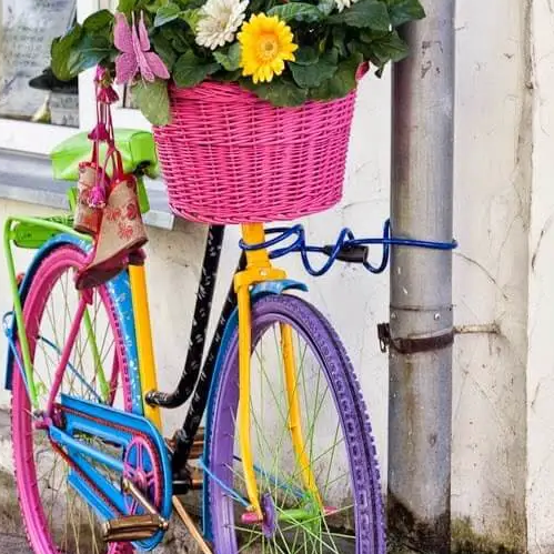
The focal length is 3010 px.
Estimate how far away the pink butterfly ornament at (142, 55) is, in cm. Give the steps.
Edges: (121, 13), (121, 85)
Actual span ≈ 14.2 cm
Span in the image = 85 - 13 = 72 px
Depth = focal length · actual span / span in the image = 3010 · 14.2 / 72 = 593.6 cm
